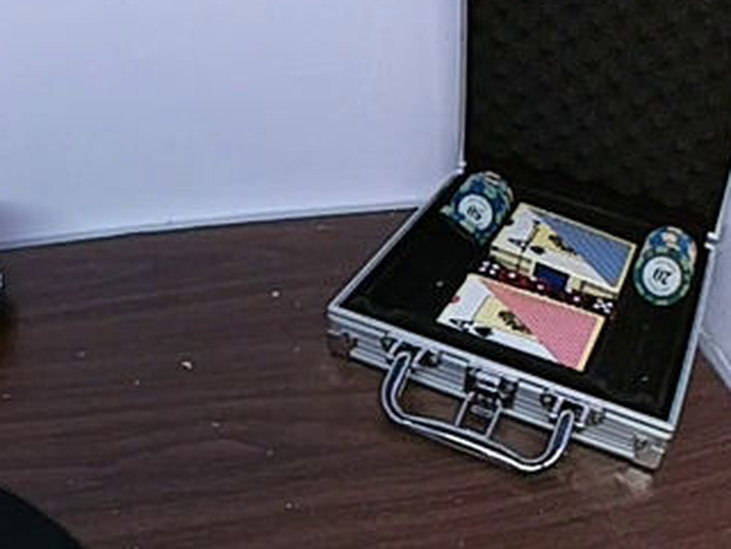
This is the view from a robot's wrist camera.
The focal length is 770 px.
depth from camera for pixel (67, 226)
59.0 cm.
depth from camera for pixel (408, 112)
60.3 cm.
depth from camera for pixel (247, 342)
47.0 cm.
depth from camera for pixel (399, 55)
57.5 cm.
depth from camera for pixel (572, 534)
35.6 cm.
